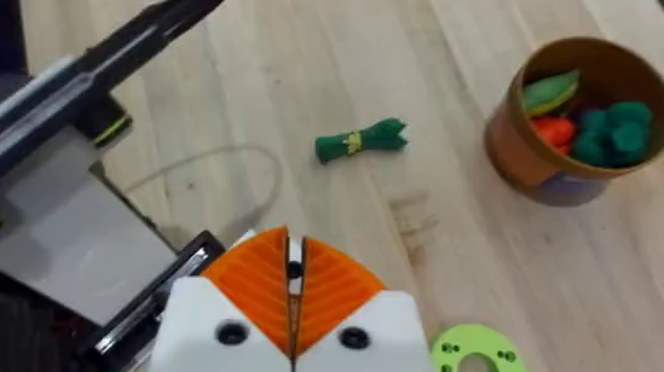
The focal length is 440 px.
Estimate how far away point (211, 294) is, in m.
0.15
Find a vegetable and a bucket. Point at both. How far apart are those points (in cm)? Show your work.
Vegetable: at (362, 140), depth ≈ 47.6 cm
Bucket: at (567, 115), depth ≈ 45.8 cm
Offset across the image ≈ 21.2 cm
Depth offset = 47.6 − 45.8 = 1.8 cm
Straight-line distance = √(offset across the image² + depth offset²) = √(21.2² + 1.8²) = 21.3 cm
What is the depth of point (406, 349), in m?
0.12
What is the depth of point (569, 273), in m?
0.45
